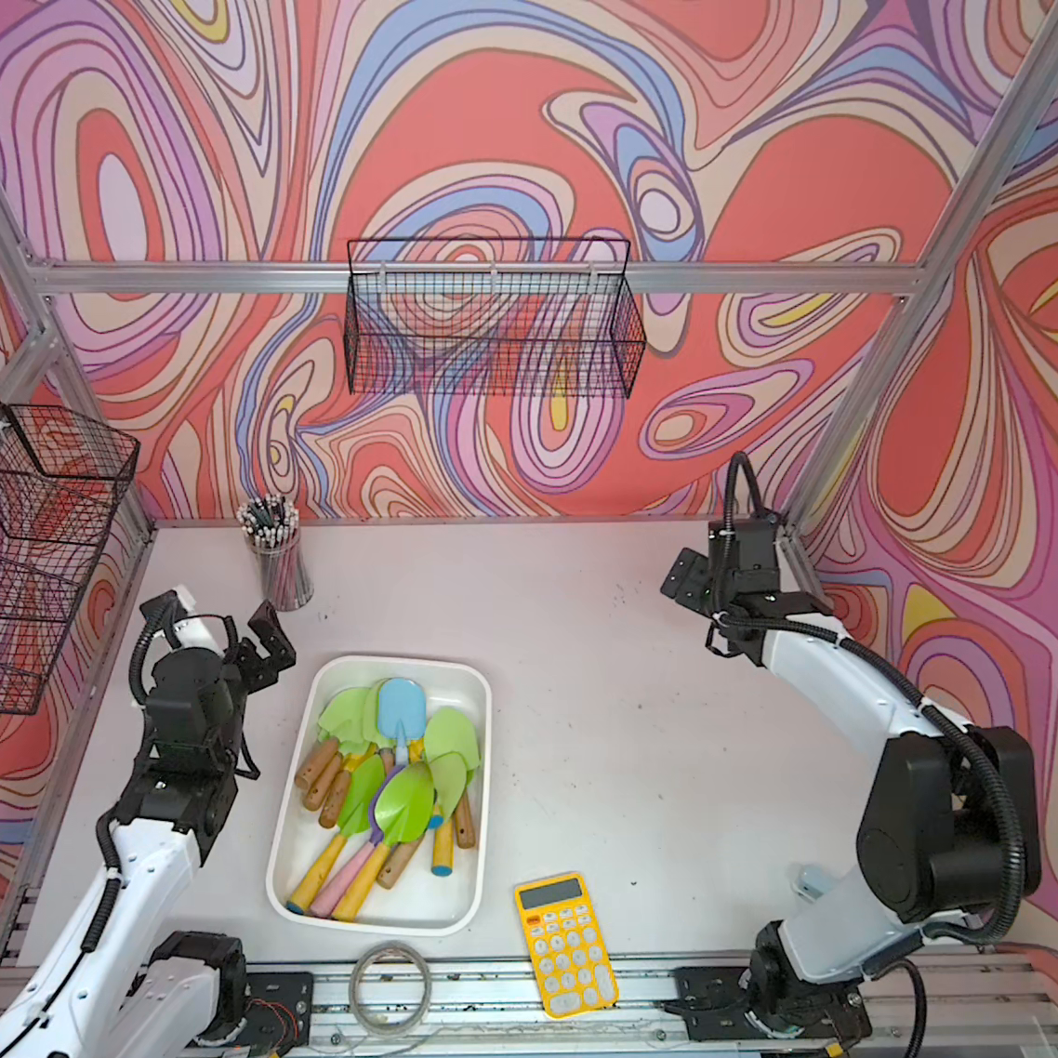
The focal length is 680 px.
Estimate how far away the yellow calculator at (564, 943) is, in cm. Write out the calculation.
Opposite edges: (528, 952), (600, 934)
Actual size ≈ 8.6 cm
Size in pixels = √((600 − 528)² + (952 − 934)²) = 74 px
Distance = focal length × actual size ÷ size in pixels = 680 × 8.6 ÷ 74 = 79.0 cm
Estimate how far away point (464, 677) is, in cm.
95.3
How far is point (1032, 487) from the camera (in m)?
0.758
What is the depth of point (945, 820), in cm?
45.7
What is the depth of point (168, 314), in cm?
96.5
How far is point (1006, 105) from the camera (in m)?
0.767
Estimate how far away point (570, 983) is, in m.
0.756
